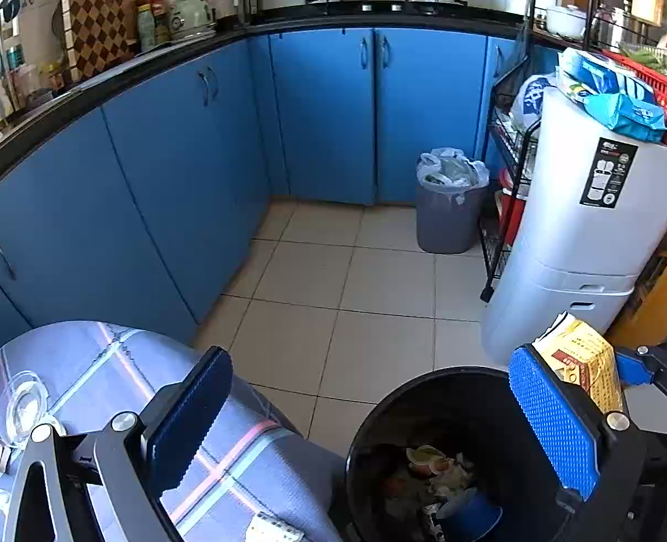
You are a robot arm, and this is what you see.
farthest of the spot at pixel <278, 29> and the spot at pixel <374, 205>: the spot at pixel <374, 205>
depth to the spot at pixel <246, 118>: 1104 mm
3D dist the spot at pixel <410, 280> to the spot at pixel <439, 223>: 215 mm
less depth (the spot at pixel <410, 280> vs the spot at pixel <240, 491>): the spot at pixel <240, 491>
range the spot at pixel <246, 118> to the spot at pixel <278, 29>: 342 mm
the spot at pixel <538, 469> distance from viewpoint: 288 mm
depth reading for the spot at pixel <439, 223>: 1093 mm
